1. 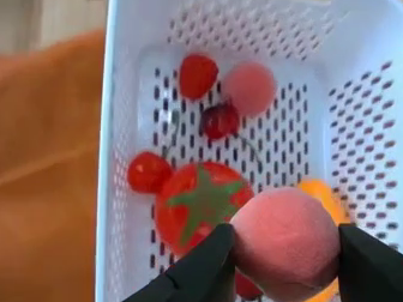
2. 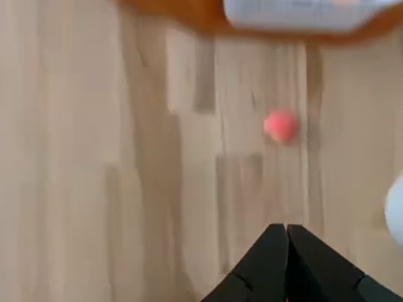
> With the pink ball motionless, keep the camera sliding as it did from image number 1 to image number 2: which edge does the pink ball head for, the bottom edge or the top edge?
the top edge
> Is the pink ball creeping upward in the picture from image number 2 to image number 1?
no
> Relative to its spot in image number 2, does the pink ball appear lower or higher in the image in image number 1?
lower
